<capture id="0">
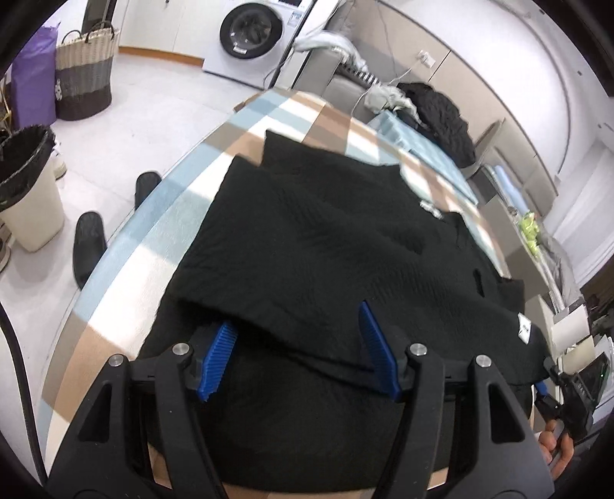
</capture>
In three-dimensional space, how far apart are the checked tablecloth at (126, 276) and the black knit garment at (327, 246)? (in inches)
5.8

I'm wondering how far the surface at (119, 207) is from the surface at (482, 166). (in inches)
131.1

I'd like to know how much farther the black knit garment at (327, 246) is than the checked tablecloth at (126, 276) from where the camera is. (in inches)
2.4

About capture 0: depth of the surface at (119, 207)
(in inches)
27.7

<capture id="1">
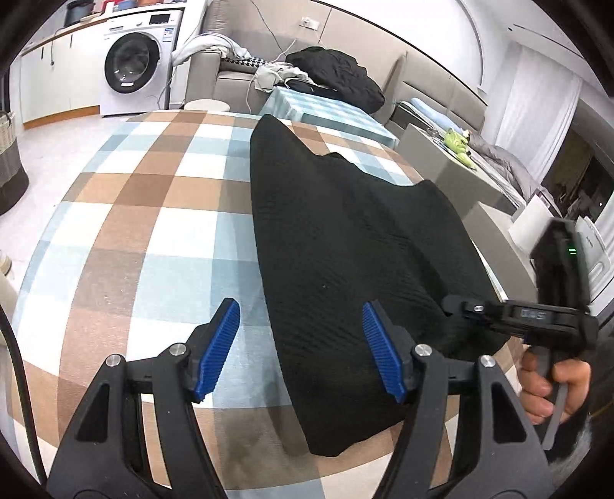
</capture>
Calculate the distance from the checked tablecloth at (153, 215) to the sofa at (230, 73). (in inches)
65.4

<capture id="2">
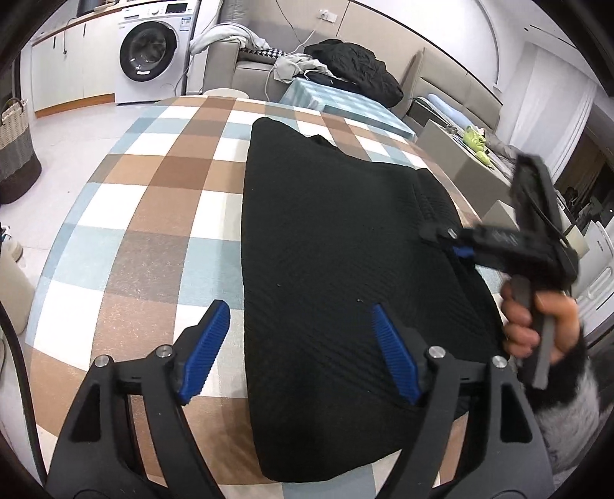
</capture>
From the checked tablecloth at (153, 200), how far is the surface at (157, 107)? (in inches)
12.3

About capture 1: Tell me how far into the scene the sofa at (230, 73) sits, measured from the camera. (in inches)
53.0

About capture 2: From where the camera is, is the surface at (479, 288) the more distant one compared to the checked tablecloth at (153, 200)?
No

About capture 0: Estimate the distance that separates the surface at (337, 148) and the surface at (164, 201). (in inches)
10.6

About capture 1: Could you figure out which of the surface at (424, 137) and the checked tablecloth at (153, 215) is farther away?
surface at (424, 137)

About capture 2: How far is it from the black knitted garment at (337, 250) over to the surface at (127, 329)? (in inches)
7.5

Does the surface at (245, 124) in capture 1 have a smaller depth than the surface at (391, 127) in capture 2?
Yes

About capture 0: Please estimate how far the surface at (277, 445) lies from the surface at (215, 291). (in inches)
3.8

